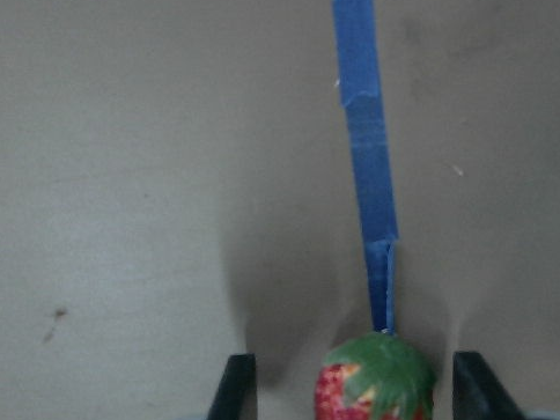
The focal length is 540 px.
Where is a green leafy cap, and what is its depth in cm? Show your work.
Position in the image: (399, 374)
Endpoints: (344, 403), (426, 362)
Size in the image = √((426 − 344)² + (403 − 362)²) = 92 px
Real size ≈ 2.5 cm
Distance = focal length × real size ÷ size in the image = 540 × 2.5 ÷ 92 = 14.7 cm
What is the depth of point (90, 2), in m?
0.136
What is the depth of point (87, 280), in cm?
15.1
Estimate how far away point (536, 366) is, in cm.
15.7
